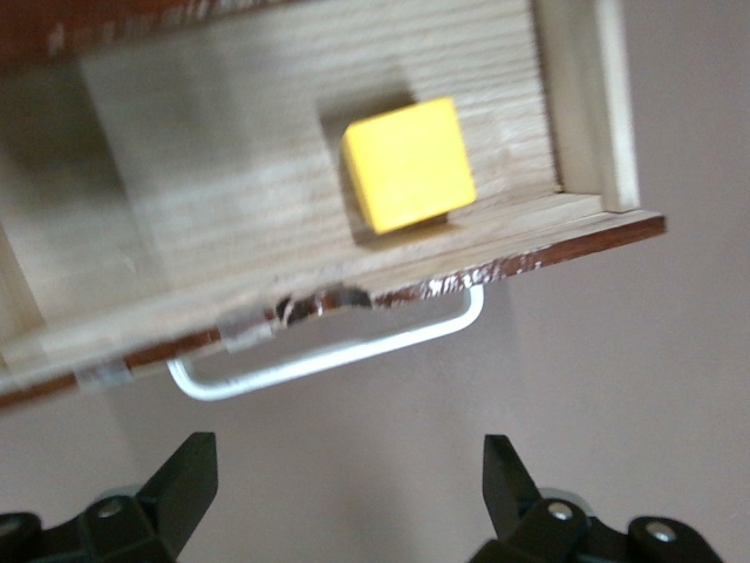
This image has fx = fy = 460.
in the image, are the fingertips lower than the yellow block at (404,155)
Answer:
Yes.
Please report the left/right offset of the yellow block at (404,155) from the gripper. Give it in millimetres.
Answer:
22 mm to the right, roughly.
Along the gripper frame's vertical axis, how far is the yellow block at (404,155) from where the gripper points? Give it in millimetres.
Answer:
The gripper should go 117 mm up.
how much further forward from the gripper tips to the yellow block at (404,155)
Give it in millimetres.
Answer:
48 mm.
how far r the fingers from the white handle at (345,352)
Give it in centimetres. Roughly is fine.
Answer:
My estimate: 10 cm.
